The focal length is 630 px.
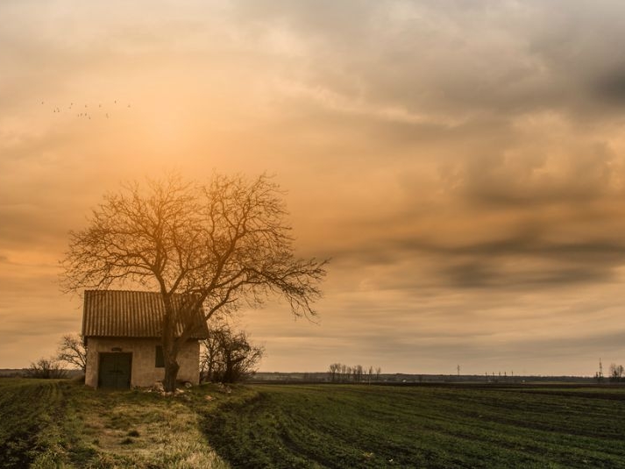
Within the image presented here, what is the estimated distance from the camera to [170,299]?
1572 inches

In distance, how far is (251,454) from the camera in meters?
17.7

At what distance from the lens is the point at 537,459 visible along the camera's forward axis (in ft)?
62.2

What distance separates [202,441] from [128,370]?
25604 mm

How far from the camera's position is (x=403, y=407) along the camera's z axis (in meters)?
40.6

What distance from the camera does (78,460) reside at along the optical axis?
48.0 ft

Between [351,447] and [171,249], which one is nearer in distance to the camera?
[351,447]

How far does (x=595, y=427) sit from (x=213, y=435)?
1906 centimetres

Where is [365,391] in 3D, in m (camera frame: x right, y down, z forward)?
(5.53, 16.35, 65.92)

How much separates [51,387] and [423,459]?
116 feet

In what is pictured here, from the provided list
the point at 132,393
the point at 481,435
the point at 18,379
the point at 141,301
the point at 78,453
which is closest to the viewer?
the point at 78,453

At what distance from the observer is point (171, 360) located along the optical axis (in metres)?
38.5

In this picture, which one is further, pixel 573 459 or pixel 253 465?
pixel 573 459

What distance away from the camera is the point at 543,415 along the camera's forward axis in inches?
1483

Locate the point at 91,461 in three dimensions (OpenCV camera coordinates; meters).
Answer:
(-5.18, 5.32, 14.56)

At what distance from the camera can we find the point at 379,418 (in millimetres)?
31275

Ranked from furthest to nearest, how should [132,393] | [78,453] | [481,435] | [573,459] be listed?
[132,393]
[481,435]
[573,459]
[78,453]

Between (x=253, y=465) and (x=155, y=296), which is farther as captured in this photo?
(x=155, y=296)

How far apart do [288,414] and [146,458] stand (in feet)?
53.9

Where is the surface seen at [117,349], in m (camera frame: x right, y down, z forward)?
(-13.48, 7.93, 42.93)

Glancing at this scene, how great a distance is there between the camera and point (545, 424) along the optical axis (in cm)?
3155

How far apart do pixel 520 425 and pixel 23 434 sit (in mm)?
22459

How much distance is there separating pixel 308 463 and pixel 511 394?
54.5 meters
